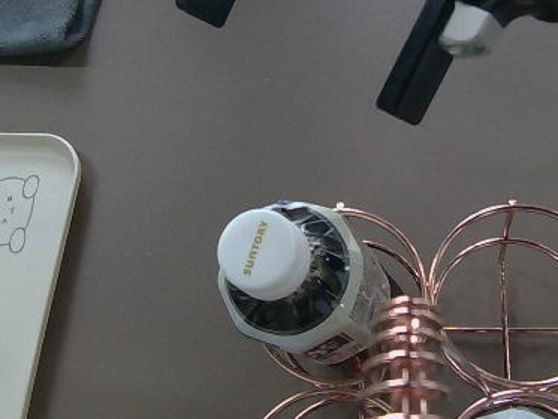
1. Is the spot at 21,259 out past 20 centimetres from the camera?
Yep.
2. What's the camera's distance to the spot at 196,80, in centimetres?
53.3 centimetres.
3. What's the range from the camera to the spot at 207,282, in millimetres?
475 millimetres.
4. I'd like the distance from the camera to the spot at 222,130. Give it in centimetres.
51.3 centimetres.
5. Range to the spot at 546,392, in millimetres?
394 millimetres.
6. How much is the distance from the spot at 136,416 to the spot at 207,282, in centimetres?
9.5 centimetres.
